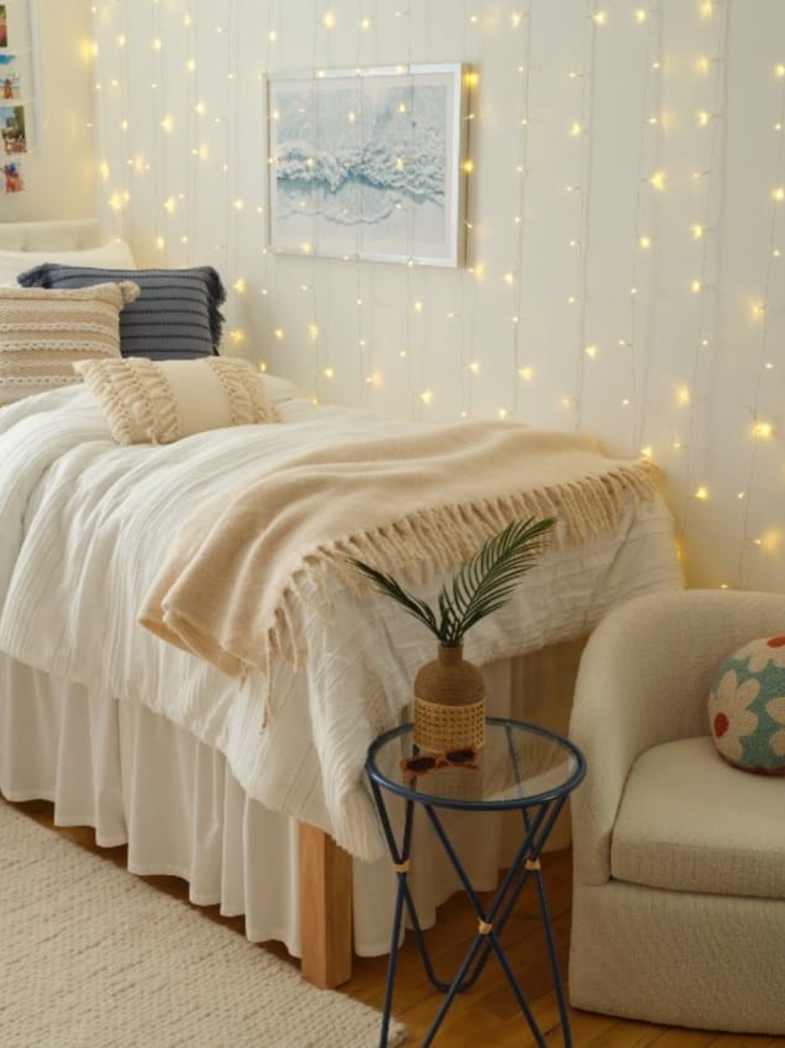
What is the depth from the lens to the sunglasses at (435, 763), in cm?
223.4
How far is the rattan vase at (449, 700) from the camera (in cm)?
224.8
